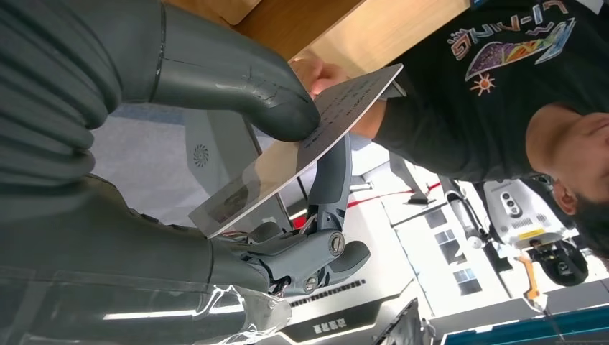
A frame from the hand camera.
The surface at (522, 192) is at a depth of 1.536 meters.
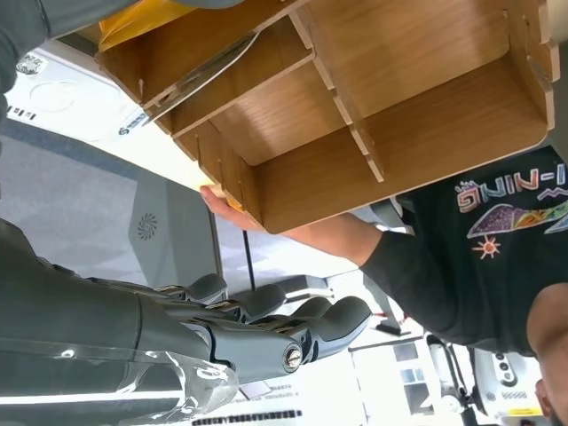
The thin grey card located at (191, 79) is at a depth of 0.204 meters.
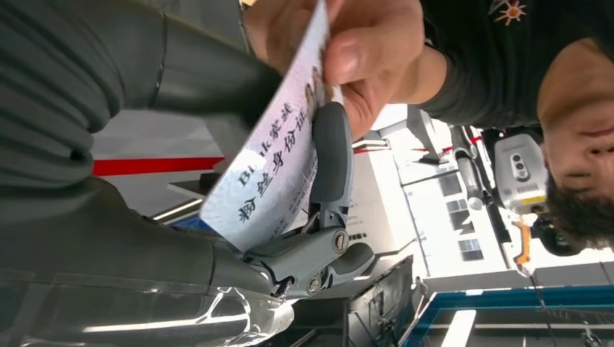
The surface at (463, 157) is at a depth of 1.736 meters.
